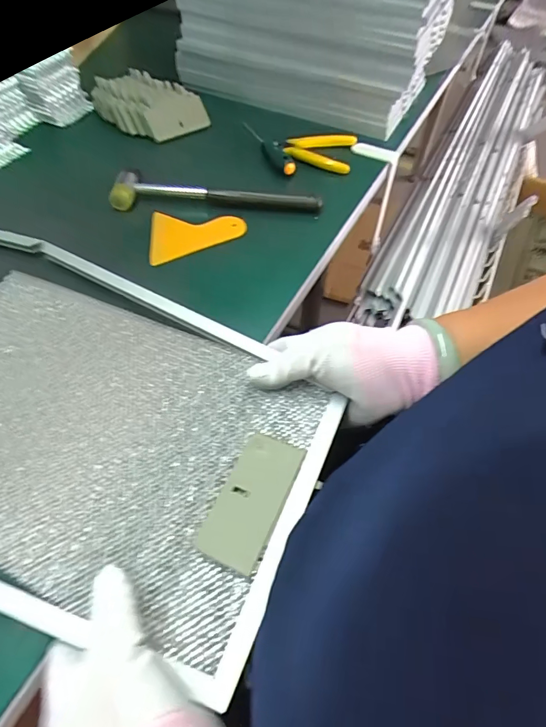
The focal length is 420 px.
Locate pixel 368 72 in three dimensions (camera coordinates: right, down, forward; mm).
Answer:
(118, -358, 516)

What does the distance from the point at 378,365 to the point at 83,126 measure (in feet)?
1.891

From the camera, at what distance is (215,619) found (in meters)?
0.240

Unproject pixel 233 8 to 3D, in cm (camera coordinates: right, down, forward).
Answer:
(-5.5, -49.5, 58.4)

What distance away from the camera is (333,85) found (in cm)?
54.8

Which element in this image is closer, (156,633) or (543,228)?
(156,633)

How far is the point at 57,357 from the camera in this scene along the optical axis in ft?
1.153

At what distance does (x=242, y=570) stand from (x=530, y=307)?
0.908 ft

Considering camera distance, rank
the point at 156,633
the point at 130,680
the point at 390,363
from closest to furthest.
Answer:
the point at 130,680 → the point at 156,633 → the point at 390,363

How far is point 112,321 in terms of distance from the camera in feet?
1.198

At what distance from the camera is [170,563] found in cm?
25.7

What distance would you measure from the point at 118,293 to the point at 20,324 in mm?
89

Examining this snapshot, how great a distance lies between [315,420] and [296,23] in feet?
1.759

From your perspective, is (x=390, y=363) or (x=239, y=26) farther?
(x=239, y=26)

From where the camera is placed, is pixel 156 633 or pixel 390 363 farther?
pixel 390 363

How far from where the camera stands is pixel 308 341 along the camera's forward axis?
31.8 centimetres

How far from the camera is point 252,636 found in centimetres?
22.8

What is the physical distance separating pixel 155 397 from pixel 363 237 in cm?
136.3

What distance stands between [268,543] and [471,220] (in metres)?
0.674

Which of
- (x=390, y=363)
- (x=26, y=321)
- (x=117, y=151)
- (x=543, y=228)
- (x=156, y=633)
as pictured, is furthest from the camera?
(x=543, y=228)

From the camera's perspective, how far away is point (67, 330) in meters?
0.365

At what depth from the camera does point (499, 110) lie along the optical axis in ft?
2.871

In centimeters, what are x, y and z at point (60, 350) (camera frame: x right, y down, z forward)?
(-18.0, -1.1, 35.6)
